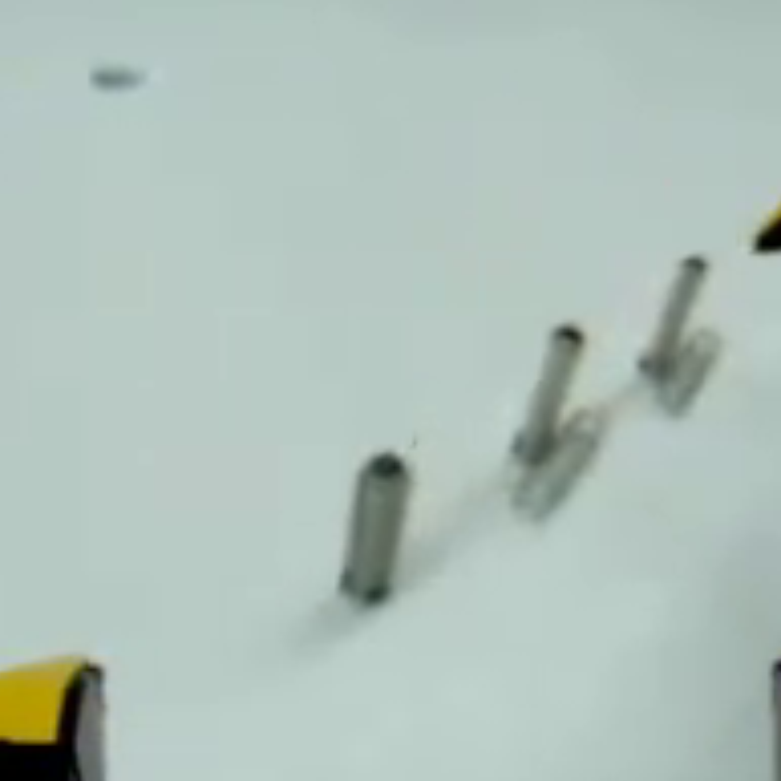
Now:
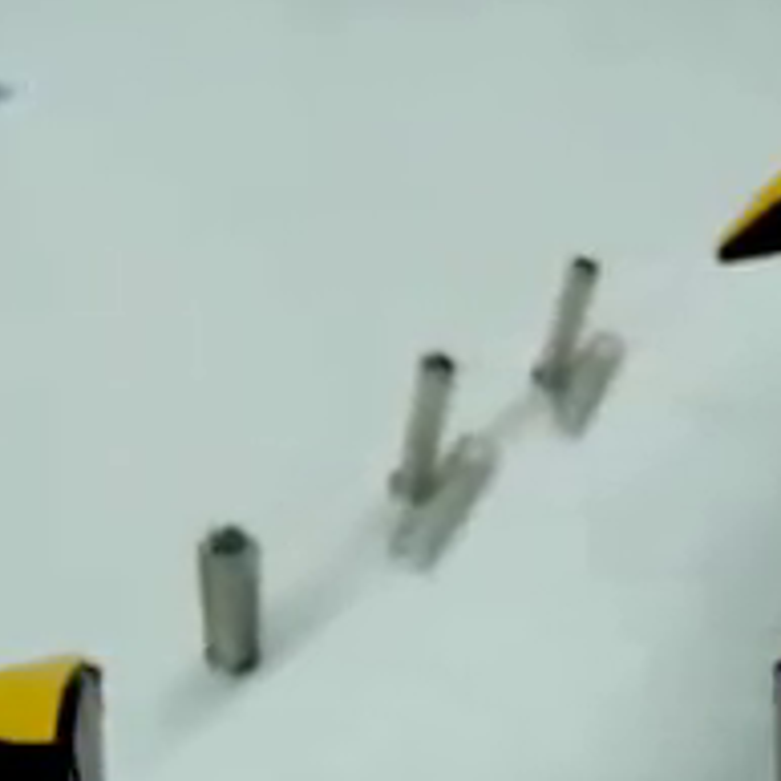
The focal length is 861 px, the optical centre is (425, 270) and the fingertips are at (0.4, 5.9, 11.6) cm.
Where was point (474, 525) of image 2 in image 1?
[585, 487]
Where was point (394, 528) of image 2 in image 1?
[515, 484]
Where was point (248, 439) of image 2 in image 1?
[353, 406]
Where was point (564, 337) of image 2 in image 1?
[670, 331]
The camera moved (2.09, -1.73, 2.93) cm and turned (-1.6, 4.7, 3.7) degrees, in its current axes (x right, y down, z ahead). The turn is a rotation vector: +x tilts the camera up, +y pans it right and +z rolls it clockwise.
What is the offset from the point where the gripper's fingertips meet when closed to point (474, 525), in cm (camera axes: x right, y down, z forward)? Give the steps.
Same point in image 1: (585, 487)
Lens distortion: small
Without the rotation = (585, 487) rotated by (1.6, -4.7, -3.7) degrees = (525, 451)
Disparity in y = 451 - 525 = -74 px
Pixels from centre = 451 - 270 = 181 px
Depth = (focal length * move down - pixels from centre * move ahead) / disparity = (861 * (-1.73) - 181 * 2.93) / (-74) = (-1489.53 - 530.33) / (-74) = -2019.86 / (-74) = 27.3 cm
Right of the camera ≈ 1.6 cm
Down from the camera ≈ 8.3 cm
Offset = (right, down, depth) - fingertips = (1.6, 8.3, 27.3) - (0.4, 5.9, 11.6) = (1.2, 2.4, 15.7) cm
Between the fingers? no
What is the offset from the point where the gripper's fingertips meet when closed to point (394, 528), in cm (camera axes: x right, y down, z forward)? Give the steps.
Same point in image 1: (515, 484)
Lens distortion: small
Without the rotation = (515, 484) rotated by (1.6, -4.7, -3.7) degrees = (456, 454)
Disparity in y = 454 - 528 = -74 px
Pixels from centre = 454 - 270 = 184 px
Depth = (focal length * move down - pixels from centre * move ahead) / disparity = (861 * (-1.73) - 184 * 2.93) / (-74) = (-1489.53 - 539.12) / (-74) = -2028.65 / (-74) = 27.4 cm
Right of the camera ≈ -1.0 cm
Down from the camera ≈ 8.5 cm
Offset = (right, down, depth) - fingertips = (-1.0, 8.5, 27.4) - (0.4, 5.9, 11.6) = (-1.4, 2.6, 15.8) cm
Between the fingers? no
